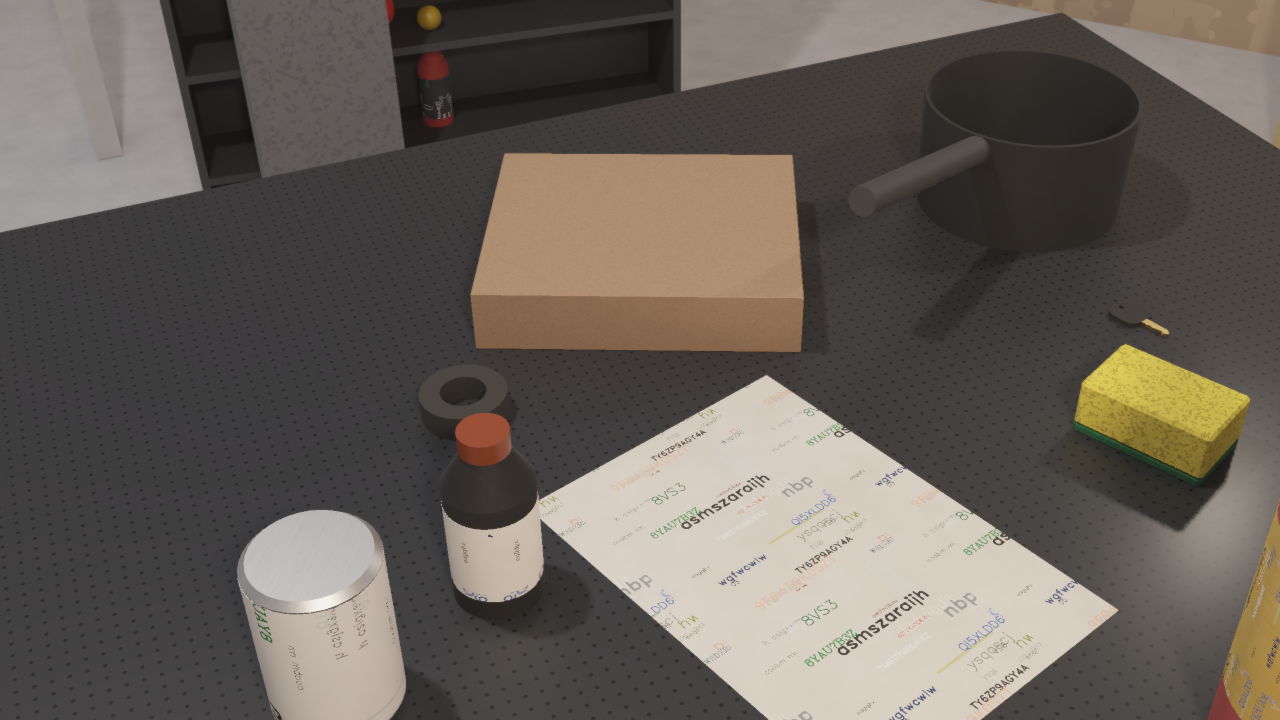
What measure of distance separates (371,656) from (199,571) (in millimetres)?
188

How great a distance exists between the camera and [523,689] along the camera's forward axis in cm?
81.6

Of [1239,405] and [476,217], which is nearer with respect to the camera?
[1239,405]

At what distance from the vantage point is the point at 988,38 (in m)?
1.475

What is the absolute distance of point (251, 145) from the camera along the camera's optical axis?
2491 millimetres

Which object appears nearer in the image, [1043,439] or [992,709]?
[992,709]

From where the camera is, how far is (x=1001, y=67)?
1242 mm

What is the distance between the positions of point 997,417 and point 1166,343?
6.30 inches

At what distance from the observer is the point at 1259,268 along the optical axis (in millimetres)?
1136

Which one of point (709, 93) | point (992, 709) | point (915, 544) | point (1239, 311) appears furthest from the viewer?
point (709, 93)

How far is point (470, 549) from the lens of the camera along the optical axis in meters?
0.826

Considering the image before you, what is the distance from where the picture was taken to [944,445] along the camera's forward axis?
0.975 metres

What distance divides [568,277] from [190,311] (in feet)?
0.977

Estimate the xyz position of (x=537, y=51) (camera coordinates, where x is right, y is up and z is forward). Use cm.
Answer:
(-18.2, 54.8, 260.5)

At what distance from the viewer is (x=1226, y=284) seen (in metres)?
1.120

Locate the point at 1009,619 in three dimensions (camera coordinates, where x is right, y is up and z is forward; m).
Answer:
(0.214, -0.151, 0.850)

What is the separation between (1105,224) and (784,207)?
26.5 cm

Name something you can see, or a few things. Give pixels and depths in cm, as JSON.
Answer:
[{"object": "can", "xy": [323, 618], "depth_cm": 72.6}]
